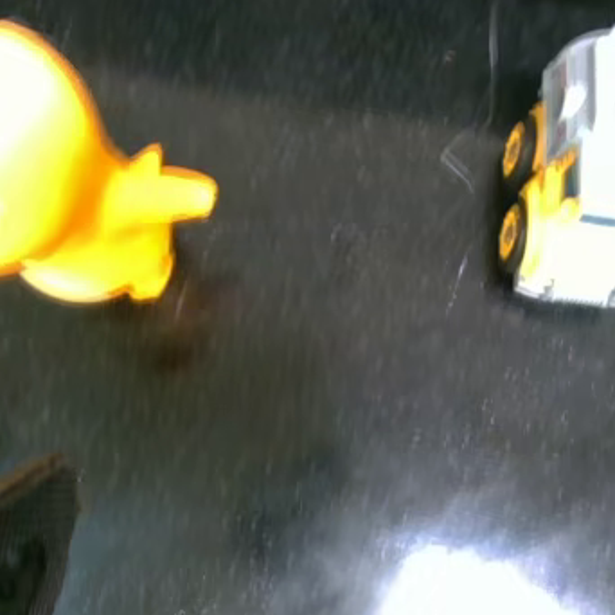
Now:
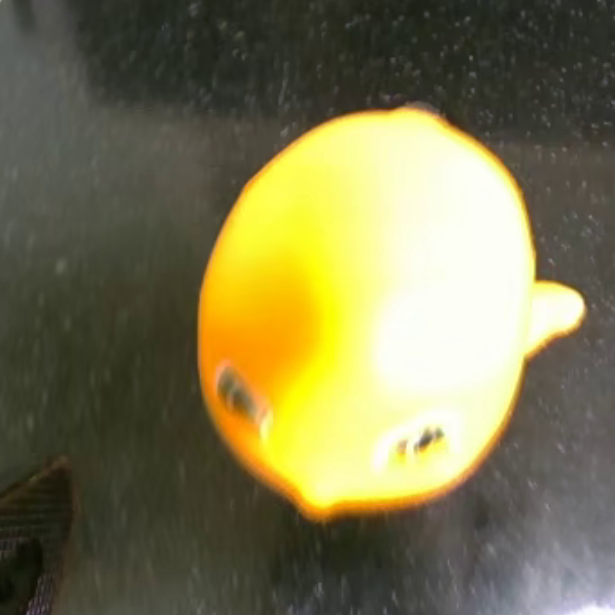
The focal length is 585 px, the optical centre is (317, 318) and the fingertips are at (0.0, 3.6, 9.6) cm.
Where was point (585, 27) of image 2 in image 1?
[308, 11]
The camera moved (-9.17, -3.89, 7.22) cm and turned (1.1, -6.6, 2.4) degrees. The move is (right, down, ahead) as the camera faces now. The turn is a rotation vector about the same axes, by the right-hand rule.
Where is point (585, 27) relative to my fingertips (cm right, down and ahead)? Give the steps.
In image 1: (308, 11)
Lens distortion: small
Without the rotation = (308, 11) rotated by (-1.1, 6.6, -2.4) degrees = (363, 23)
Shift in x = 363 - 585 = -222 px
Pixels from centre = 363 - 317 = 46 px
Depth = (focal length * move right - pixels from centre * move ahead) / shift = (585 * (-9.17) - 46 * 7.22) / (-222) = (-5364.45 - 332.12) / (-222) = -5696.57 / (-222) = 25.7 cm
Right of the camera ~ 11.8 cm
Down from the camera ~ -13.0 cm
Offset = (right, down, depth) - fingertips = (11.8, -13.0, 25.7) - (0.0, 3.6, 9.6) = (11.8, -16.6, 16.1) cm
Would closing now pinch that exact spot? no
